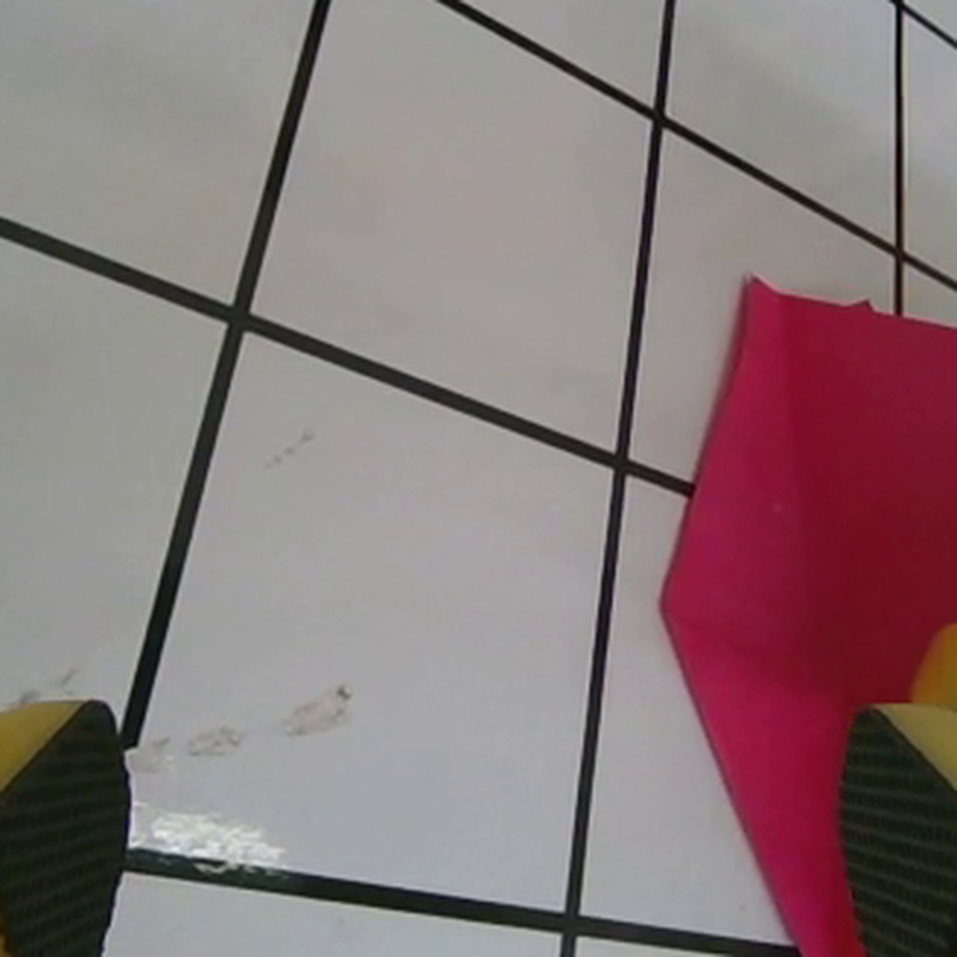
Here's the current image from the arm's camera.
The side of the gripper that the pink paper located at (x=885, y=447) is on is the right.
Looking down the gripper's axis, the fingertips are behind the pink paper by eighteen centimetres.
